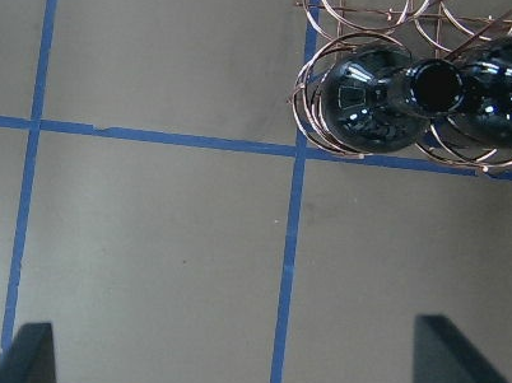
Determine the left-right offset of the bottles at (375,102) from the fingertips. No need to be exact. Reply in plain English.
0.10 m to the right or so.

What is the depth gap between the gripper fingertips and the bottles at (375,102), along the approach direction only? No need to be exact. Reply in plain English.
Around 0.19 m to go.

